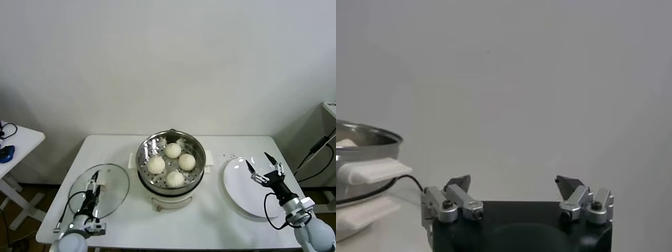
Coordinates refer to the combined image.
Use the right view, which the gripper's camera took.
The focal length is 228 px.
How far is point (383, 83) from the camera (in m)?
0.688
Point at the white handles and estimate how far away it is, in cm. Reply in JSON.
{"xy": [371, 171], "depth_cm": 28.0}
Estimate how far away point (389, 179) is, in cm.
35.8
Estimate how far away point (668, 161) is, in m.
0.473
